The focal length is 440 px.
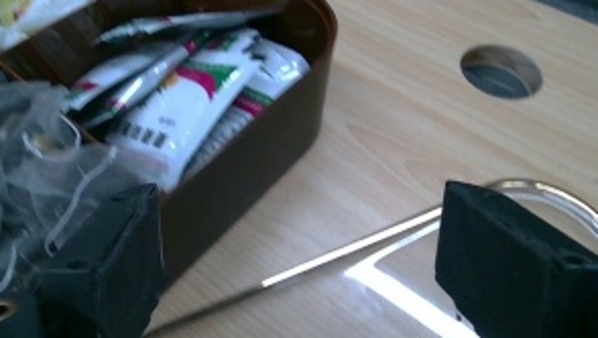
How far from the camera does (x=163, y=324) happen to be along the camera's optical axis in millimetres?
184

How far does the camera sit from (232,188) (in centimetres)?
19.0

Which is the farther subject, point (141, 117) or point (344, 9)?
point (344, 9)

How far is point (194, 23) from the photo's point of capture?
0.227m

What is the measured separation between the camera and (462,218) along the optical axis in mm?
92

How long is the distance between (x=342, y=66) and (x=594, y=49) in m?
0.168

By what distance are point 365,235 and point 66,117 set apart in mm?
145

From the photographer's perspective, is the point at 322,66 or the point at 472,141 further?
the point at 472,141

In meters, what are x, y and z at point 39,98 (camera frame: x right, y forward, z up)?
(-0.109, 0.177, 0.030)

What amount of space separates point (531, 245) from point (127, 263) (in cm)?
6.7

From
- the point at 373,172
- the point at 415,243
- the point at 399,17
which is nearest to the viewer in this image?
the point at 415,243

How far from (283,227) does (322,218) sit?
20 millimetres

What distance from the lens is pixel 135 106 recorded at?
0.208 meters

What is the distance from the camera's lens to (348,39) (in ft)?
0.982

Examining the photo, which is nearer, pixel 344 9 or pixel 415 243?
pixel 415 243

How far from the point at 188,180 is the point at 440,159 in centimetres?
14.7

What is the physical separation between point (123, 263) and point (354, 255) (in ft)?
0.498

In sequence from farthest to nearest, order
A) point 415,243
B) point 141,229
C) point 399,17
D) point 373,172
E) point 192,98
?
1. point 399,17
2. point 373,172
3. point 415,243
4. point 192,98
5. point 141,229

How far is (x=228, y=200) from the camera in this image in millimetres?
193

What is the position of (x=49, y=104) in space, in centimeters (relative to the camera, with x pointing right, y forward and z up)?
(-10.3, 17.4, 2.6)

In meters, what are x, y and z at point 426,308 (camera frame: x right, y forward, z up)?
(0.056, 0.199, -0.062)

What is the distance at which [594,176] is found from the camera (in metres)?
0.246

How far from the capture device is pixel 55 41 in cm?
21.9
